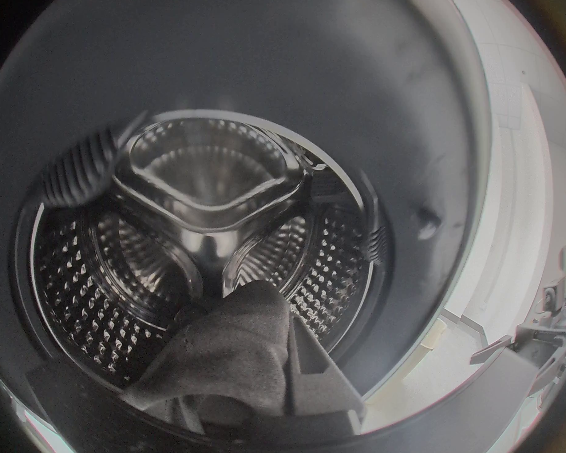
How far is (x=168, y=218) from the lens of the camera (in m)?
0.23

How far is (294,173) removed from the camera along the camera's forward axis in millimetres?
334

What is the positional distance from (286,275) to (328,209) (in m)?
0.21

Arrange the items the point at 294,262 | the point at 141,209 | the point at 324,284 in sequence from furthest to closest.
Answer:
the point at 294,262 > the point at 324,284 > the point at 141,209

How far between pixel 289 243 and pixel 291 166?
19.2 centimetres

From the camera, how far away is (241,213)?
28.2 cm

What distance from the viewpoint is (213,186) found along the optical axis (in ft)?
0.82

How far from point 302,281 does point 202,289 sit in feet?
0.82

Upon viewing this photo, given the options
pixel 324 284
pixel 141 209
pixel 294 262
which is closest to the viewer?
pixel 141 209

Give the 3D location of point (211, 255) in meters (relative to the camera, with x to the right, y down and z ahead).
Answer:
(-0.123, 0.051, 0.261)

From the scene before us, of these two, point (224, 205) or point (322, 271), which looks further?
point (322, 271)

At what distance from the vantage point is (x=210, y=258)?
0.26 metres

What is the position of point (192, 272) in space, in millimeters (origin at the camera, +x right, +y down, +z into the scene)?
(-164, 84, 261)

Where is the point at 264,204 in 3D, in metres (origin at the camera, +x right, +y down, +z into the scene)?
(-0.036, -0.043, 0.307)

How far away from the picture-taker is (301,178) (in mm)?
345

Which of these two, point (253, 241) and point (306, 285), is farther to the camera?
point (306, 285)

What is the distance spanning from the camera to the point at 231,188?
0.875 ft

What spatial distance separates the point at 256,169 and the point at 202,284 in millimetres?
238

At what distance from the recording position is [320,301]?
338 millimetres

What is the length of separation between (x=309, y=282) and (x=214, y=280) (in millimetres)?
231

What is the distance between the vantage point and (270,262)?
1.300 ft

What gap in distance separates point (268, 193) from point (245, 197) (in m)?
0.05
